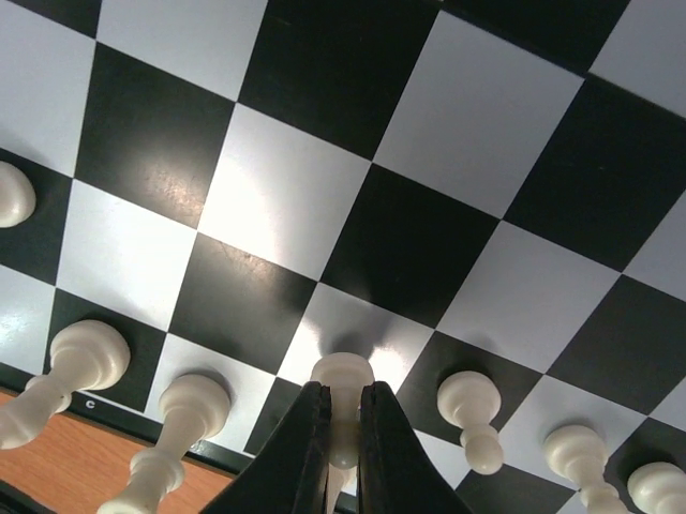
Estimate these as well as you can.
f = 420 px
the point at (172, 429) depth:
104 millimetres.
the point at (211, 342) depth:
112 millimetres.
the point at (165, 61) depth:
87 millimetres.
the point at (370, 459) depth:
62 millimetres.
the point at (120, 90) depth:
89 millimetres.
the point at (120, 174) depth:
96 millimetres.
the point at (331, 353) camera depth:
110 millimetres.
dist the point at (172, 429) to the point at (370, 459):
64 millimetres.
